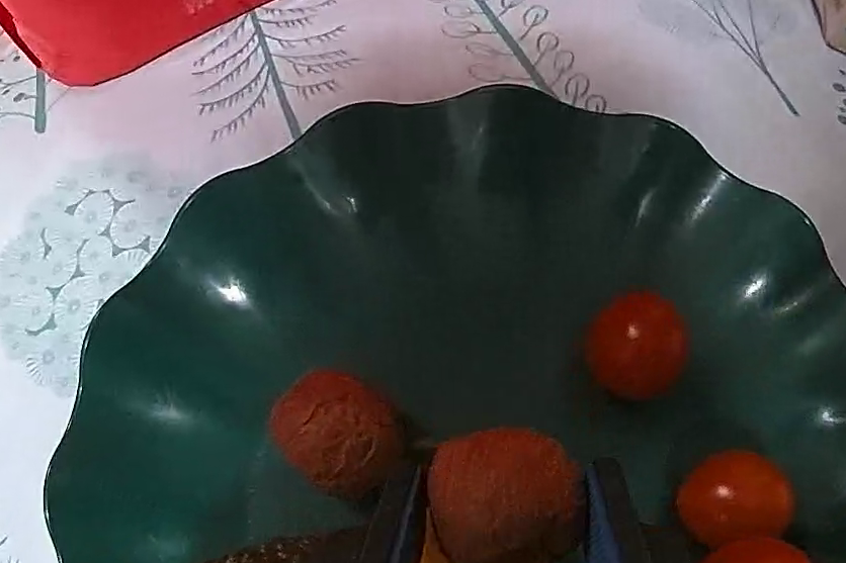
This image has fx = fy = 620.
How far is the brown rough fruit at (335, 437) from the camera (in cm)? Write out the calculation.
True size ≈ 2.7 cm
Opposite edges: (300, 473), (381, 392)
Size in the image = √((381 − 300)² + (473 − 392)²) = 115 px
Distance from the camera = focal length × true size ÷ size in the image = 620 × 2.7 ÷ 115 = 14.6 cm
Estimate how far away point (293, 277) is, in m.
0.167
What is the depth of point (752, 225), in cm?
17.0
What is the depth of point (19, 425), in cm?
15.9
